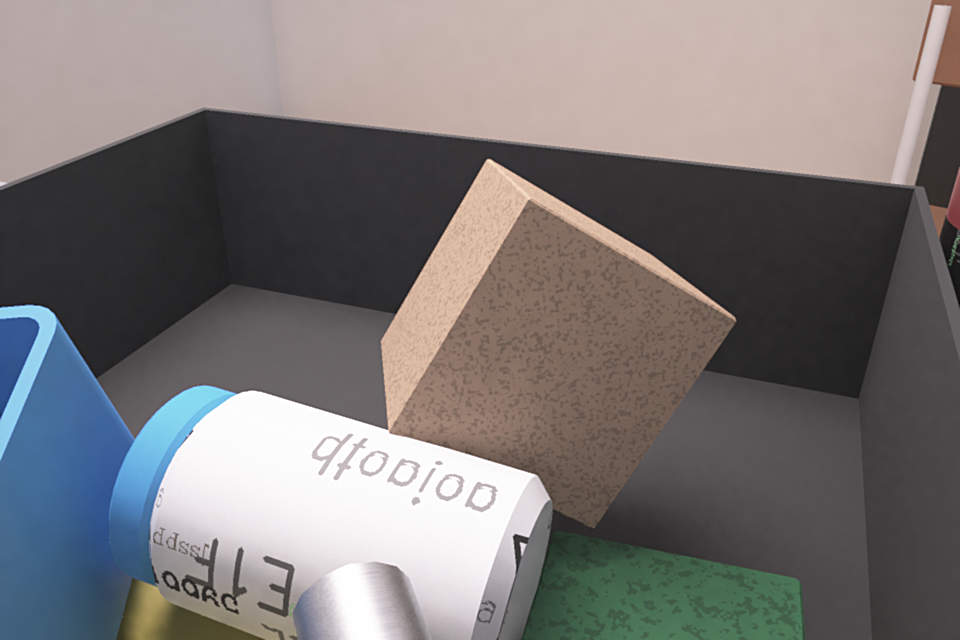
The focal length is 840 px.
(1) What depth would a depth sensor at the camera report for the box located at <545, 344>?
Solution: 10.5 in
(2) what is distance of the jar located at <320, 509> to the camera
Solution: 9.4 in
(3) What's the straight distance from the point at <891, 590> over to the box located at <545, 344>?
Solution: 5.9 in
(4) How far into the scene is the point at <713, 203>, counting from the camera?
Solution: 16.7 in
(5) Between the point at <663, 570> and the jar located at <320, 509>, how far is it?
Solution: 5.0 in
(6) From where this photo was taken, how far away is the point at <573, 292>?
Solution: 10.3 in
(7) Please compare the point at <663, 570> and the point at <221, 99> and say which is nearer to the camera.
Solution: The point at <663, 570>
